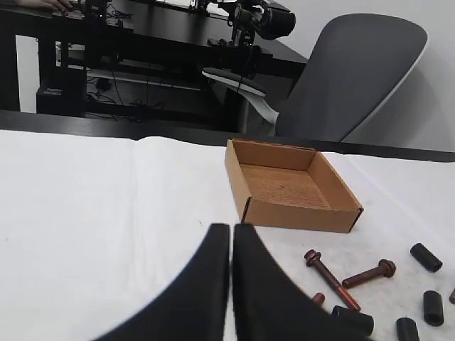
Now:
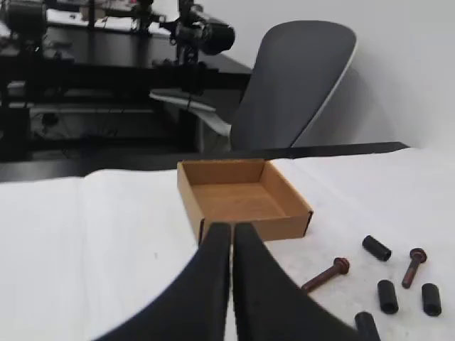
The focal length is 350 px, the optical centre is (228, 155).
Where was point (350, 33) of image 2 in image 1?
[420, 32]
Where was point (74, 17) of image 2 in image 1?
out of view
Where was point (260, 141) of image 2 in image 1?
[307, 132]
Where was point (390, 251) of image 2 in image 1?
[441, 263]
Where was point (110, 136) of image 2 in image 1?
[156, 109]
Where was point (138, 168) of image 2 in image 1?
[188, 140]
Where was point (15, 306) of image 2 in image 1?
[66, 249]
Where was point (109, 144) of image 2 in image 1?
[154, 117]
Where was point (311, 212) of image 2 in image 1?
[361, 209]
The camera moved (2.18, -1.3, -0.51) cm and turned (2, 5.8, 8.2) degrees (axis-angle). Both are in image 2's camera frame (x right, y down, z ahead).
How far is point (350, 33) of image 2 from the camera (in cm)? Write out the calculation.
Match in image 1: (420, 32)
Lens distortion: small
Corrected for the turn = (420, 32) rotated by (-2, -5.8, -8.2) degrees = (357, 29)
Parallax in x = 357 - 350 = 7 px, too small to triangulate
Estimated depth ~ 90.8 cm
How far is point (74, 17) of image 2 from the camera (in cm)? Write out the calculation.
Match in image 1: out of view, so can't triangulate
Estimated depth ~ 214.4 cm
